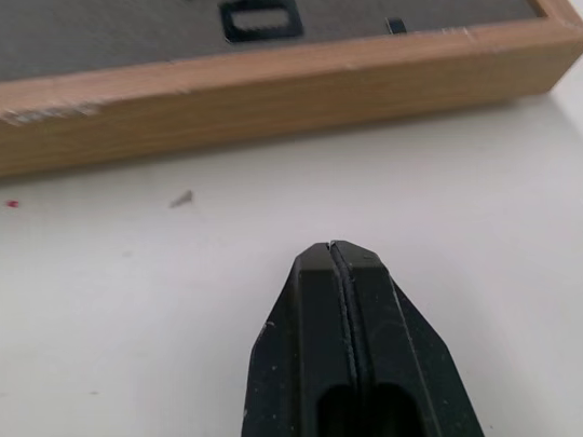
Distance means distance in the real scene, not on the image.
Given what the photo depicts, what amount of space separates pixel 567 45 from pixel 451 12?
0.033 meters

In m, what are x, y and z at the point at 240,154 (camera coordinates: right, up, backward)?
(-0.015, 0.018, -0.121)

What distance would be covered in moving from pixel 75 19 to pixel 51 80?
0.025 m

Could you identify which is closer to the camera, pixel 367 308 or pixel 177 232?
pixel 367 308

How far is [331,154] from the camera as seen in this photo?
12.3cm

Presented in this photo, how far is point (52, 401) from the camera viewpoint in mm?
92

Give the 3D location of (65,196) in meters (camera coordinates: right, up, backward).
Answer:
(-0.060, 0.006, -0.113)

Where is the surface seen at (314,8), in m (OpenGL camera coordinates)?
(0.007, 0.060, -0.121)

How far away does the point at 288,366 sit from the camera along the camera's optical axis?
62mm

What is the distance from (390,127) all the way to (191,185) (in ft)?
0.202

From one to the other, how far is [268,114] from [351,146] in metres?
0.028

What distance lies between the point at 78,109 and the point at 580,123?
147 millimetres

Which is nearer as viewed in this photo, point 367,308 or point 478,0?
point 367,308

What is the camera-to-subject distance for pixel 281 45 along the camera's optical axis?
11.3 centimetres

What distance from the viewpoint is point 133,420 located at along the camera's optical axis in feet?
0.296

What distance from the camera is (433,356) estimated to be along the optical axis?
6.4 cm

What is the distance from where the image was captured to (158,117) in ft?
0.342

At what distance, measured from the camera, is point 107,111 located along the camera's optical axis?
3.92 inches

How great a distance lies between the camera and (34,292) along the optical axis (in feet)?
0.334

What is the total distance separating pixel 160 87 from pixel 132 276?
0.152 ft

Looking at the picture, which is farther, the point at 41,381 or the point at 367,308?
the point at 41,381
